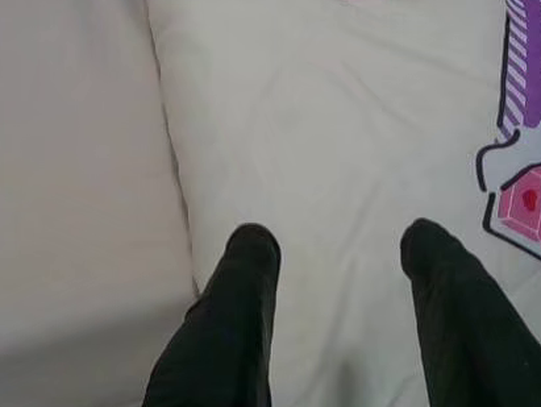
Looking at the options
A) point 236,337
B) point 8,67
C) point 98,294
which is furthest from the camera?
point 8,67

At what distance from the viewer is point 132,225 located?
27.0 centimetres

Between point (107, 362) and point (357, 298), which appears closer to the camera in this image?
point (357, 298)

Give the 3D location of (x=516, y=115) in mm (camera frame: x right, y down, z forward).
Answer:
(115, -41, 245)

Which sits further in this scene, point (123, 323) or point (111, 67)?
point (111, 67)

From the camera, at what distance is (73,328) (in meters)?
0.24

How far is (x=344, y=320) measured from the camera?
8.17 inches

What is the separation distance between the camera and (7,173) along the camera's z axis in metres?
0.29

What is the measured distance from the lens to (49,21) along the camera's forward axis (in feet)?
1.23

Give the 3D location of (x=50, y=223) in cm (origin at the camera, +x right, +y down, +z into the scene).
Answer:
(-10.6, 0.9, 26.8)

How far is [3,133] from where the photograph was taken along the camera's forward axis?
304 millimetres

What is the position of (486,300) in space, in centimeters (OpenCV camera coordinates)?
(3.1, 1.4, 7.7)

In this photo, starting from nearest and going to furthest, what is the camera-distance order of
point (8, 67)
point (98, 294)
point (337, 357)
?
point (337, 357), point (98, 294), point (8, 67)

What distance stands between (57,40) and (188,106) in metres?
0.14

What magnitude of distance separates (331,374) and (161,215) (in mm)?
119

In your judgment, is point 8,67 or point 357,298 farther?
point 8,67

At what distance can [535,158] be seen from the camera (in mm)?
237

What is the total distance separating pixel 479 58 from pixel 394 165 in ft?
0.28

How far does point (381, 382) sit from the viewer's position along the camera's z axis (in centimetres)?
20.6

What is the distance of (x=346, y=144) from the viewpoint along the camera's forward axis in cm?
23.6

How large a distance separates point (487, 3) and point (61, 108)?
254 millimetres

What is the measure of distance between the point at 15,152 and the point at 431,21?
0.770 ft

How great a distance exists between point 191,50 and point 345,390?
0.18m
